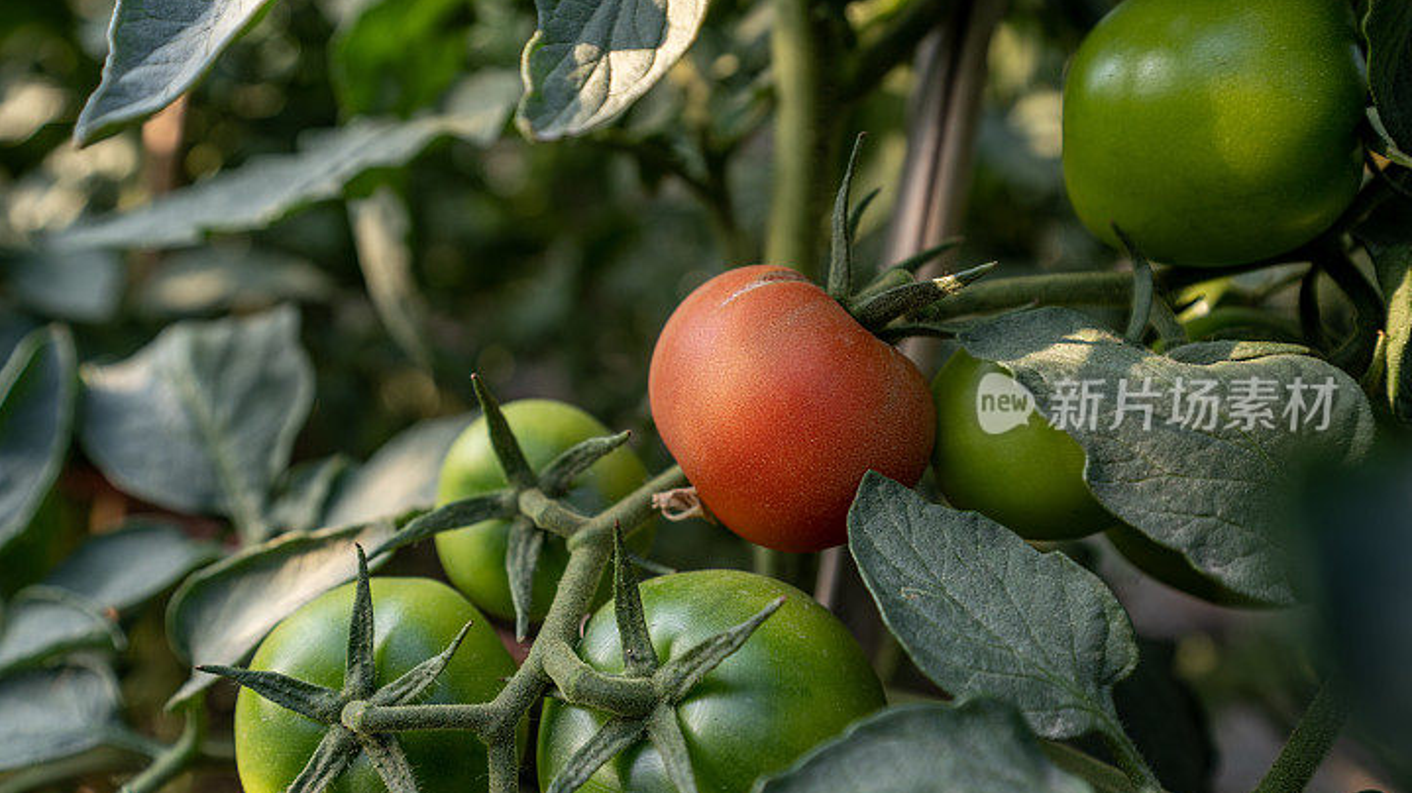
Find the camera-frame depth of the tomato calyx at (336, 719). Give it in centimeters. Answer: The depth is 26.9 centimetres.
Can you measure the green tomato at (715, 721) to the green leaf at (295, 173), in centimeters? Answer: That's roughly 24.7 centimetres.
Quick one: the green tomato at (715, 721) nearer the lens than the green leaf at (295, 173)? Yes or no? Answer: yes
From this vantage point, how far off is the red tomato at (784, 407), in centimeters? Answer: I'd estimate 27.5 centimetres.
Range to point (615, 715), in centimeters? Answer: It's about 25.7 centimetres away.
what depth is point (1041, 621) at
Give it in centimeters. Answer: It's roughly 26.2 centimetres from the lens.
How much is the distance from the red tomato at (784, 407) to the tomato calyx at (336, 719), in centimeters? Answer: My estimate is 10.6 centimetres.
